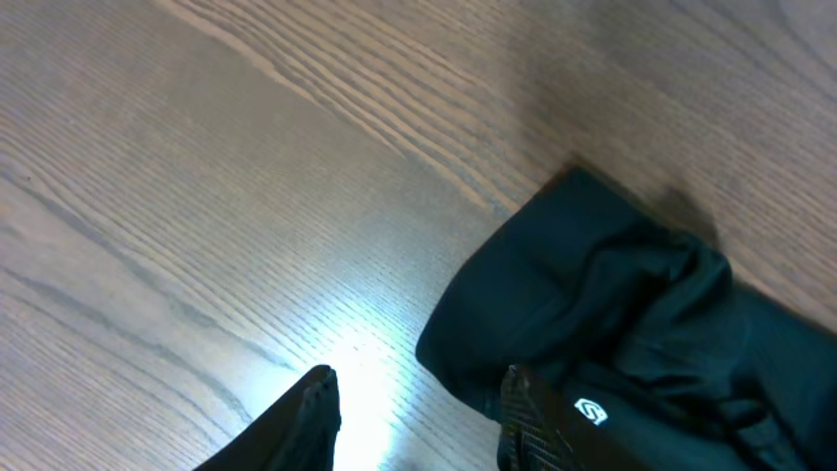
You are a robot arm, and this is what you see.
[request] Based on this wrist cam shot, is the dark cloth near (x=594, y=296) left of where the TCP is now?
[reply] No
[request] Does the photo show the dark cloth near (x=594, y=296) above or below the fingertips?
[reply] Above.
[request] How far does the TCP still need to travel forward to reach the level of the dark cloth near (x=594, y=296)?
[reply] 0.179 meters forward.
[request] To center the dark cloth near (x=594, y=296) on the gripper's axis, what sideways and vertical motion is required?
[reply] 0.122 meters right; 0.097 meters down.
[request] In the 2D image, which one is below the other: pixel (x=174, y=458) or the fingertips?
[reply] Pixel (x=174, y=458).
